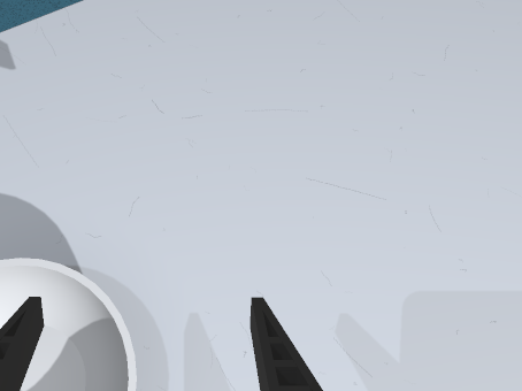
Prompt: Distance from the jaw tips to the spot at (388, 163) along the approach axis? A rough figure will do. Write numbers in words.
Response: Six inches

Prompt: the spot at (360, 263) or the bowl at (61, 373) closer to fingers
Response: The bowl at (61, 373)

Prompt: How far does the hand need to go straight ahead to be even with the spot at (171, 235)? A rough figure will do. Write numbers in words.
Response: Five inches

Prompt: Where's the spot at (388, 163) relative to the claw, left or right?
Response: Right

